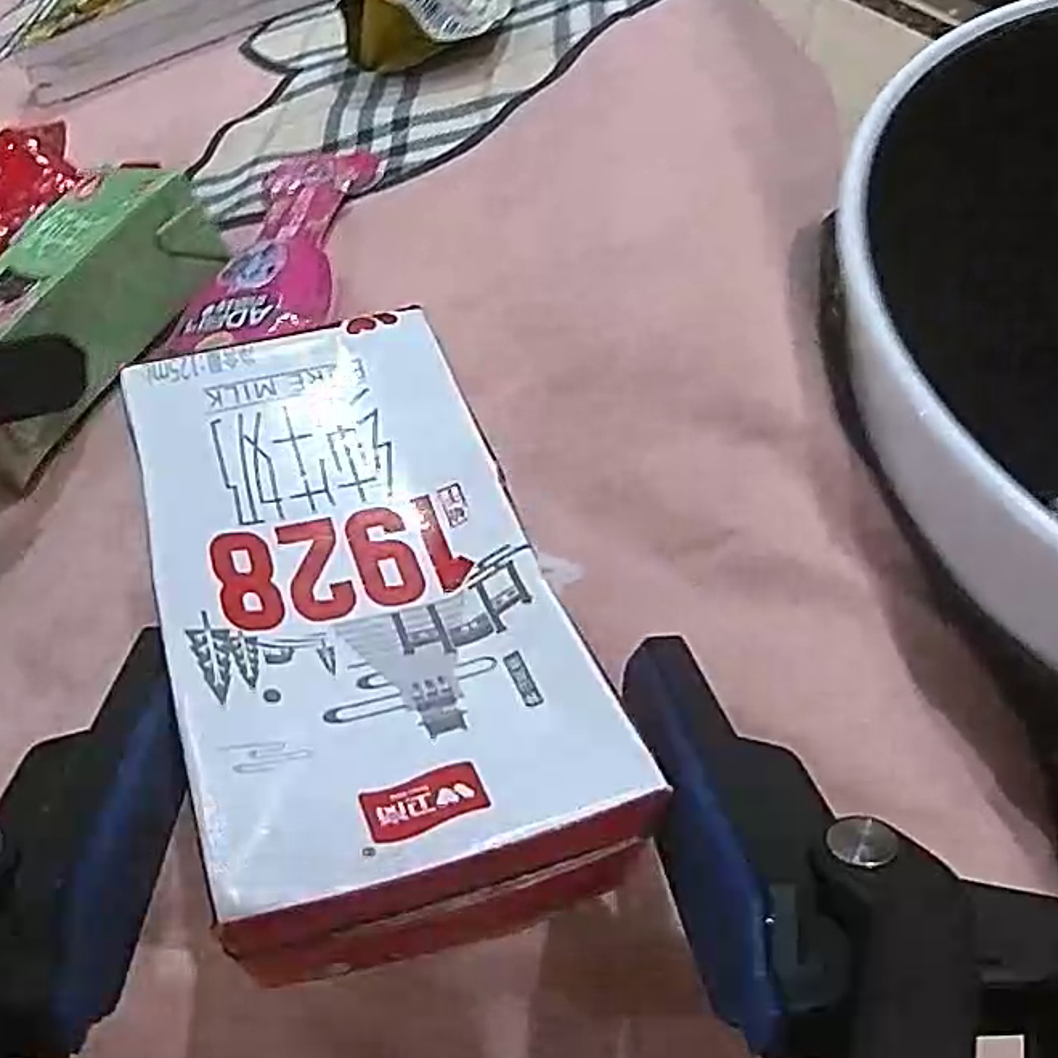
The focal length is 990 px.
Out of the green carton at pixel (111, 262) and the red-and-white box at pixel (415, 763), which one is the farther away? That's the green carton.
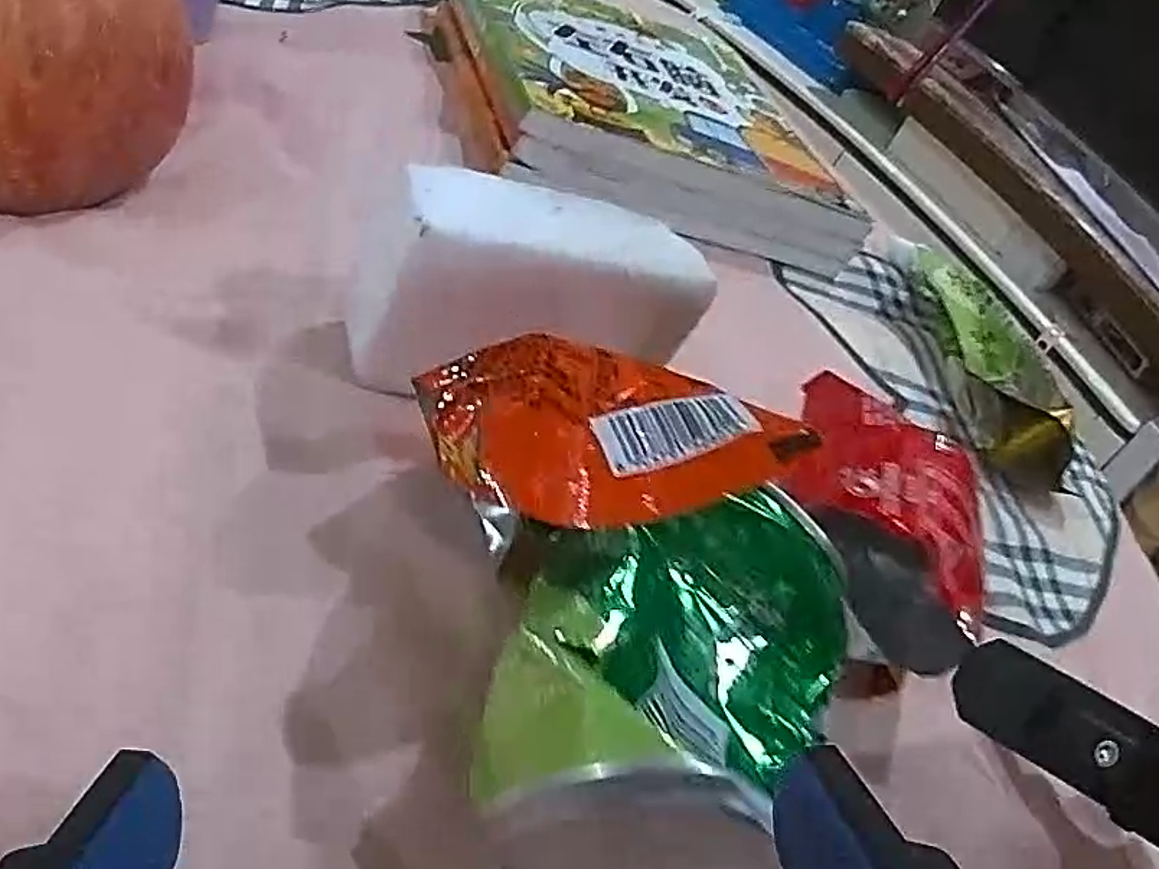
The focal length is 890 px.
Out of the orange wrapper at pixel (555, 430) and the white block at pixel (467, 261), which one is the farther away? That's the white block.
